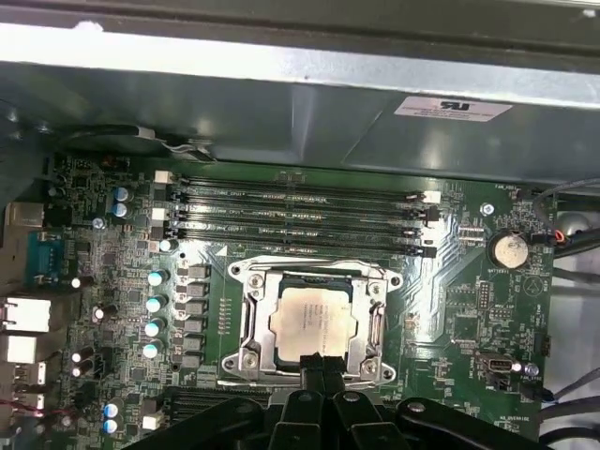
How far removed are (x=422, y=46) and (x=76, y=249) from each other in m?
0.22

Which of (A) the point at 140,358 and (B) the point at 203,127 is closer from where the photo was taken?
(B) the point at 203,127

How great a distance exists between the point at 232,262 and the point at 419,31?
17.4 cm

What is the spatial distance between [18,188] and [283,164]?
13.2cm

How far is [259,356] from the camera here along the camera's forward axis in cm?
21.9

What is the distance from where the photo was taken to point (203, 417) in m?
0.10

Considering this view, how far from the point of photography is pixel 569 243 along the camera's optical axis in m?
0.24

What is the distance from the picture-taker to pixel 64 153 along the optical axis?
0.722 feet

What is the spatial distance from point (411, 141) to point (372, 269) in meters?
0.09

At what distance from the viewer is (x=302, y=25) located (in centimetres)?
7.1

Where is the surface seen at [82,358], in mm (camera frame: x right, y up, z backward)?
(-125, -74, -210)

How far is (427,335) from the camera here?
0.23 metres

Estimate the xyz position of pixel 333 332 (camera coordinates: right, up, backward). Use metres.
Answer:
(0.019, -0.060, -0.216)

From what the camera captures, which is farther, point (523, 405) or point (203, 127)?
point (523, 405)

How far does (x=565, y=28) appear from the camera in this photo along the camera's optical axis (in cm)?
7.2

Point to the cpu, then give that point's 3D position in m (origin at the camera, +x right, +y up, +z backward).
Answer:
[312, 320], at (0.007, -0.053, -0.215)

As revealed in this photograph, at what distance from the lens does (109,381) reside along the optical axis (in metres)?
0.22

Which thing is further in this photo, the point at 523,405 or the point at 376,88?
the point at 523,405
